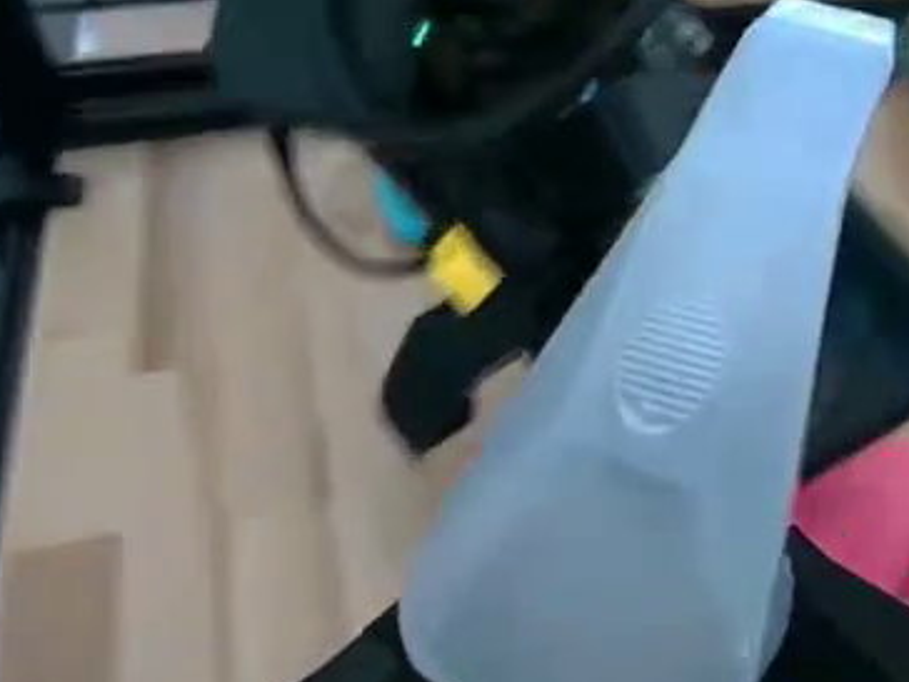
Operator: Is the cloth at (x=880, y=523) still farther away than 400 millimetres along the line the tool tip is pointing? Return a boolean.
Robot: False
Operator: Is the cloth at (x=880, y=523) leftwards compared to the claw? Return a boolean.
Robot: False
